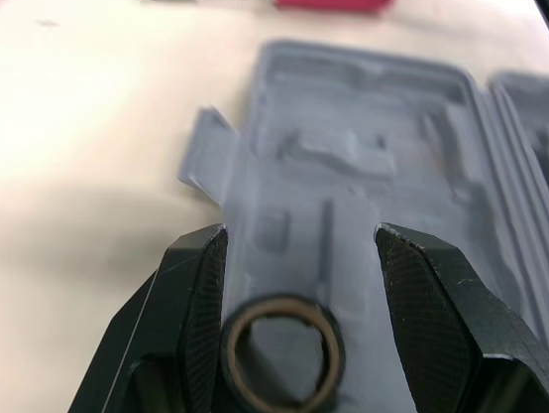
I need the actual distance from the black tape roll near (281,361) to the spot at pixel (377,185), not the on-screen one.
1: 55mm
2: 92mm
2
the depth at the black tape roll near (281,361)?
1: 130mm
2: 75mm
1
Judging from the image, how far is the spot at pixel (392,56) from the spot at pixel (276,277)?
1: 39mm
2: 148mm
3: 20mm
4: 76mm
2
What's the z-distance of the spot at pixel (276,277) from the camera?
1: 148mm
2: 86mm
1
